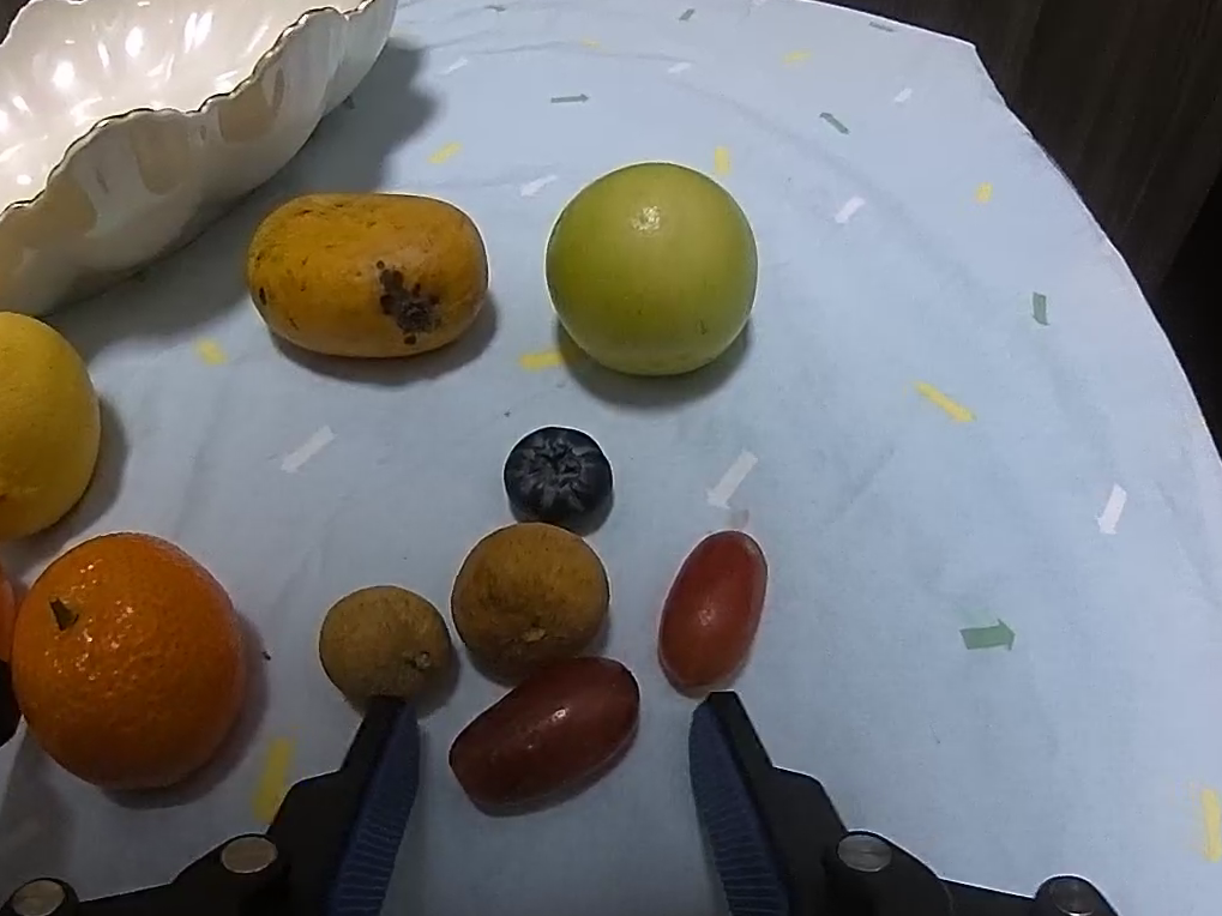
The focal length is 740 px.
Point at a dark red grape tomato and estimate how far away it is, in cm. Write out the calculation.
Position in the image: (542, 730)
Edge pixels: (468, 797), (633, 677)
Size in the image = √((633 − 468)² + (797 − 677)²) = 204 px
Physical size ≈ 3.4 cm
Distance from the camera = focal length × physical size / size in the image = 740 × 3.4 / 204 = 12.3 cm
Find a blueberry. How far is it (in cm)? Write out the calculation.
Position in the image: (558, 480)
Edge pixels: (503, 466), (612, 489)
Size in the image = √((612 − 503)² + (489 − 466)²) = 111 px
Physical size ≈ 2.2 cm
Distance from the camera = focal length × physical size / size in the image = 740 × 2.2 / 111 = 14.7 cm
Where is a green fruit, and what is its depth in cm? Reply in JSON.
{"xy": [649, 269], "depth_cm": 14.1}
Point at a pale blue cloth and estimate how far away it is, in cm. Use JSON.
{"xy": [961, 291], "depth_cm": 17.9}
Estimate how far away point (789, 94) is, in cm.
24.7
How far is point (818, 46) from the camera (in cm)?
27.2
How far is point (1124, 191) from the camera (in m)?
0.489
